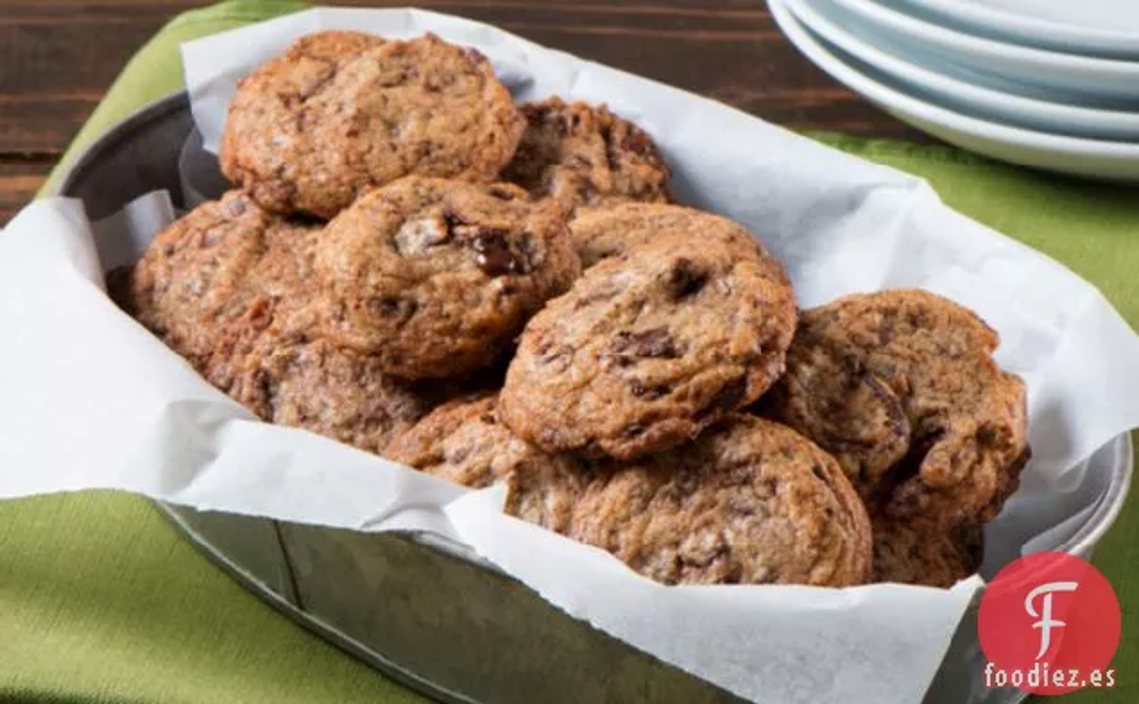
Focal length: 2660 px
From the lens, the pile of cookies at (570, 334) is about 63.6 centimeters away.
